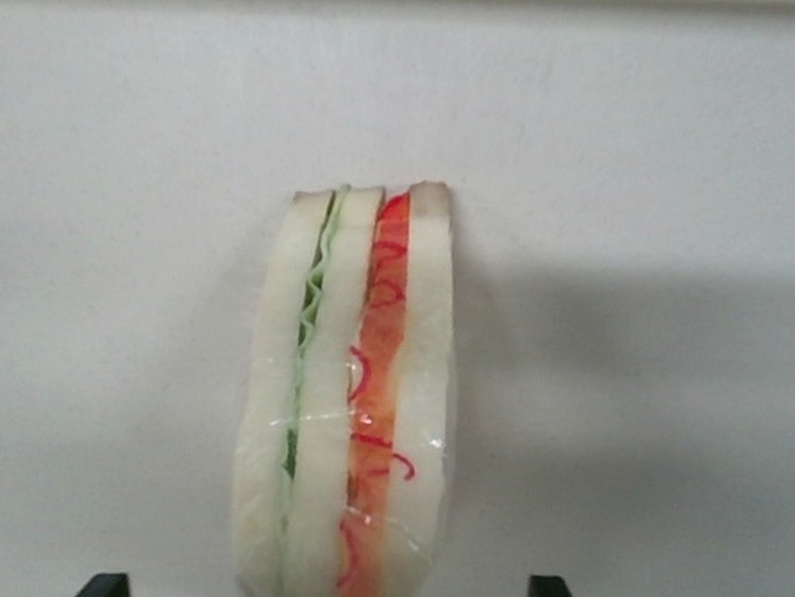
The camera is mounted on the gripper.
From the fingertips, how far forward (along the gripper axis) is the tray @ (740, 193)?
about 48 mm

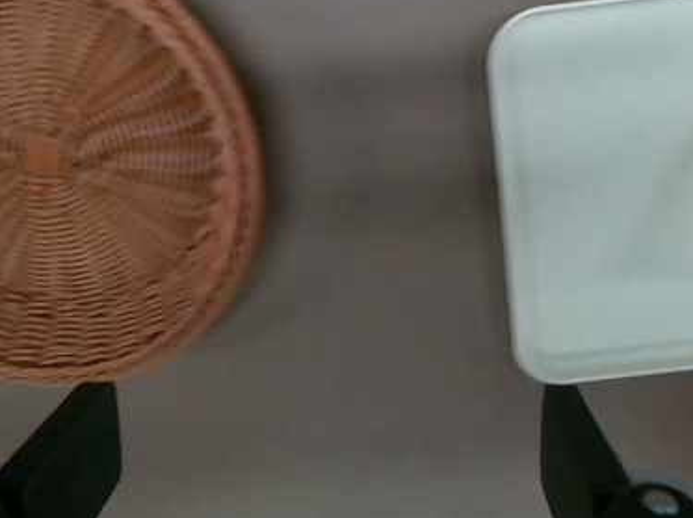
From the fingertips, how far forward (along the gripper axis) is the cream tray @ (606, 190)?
about 314 mm

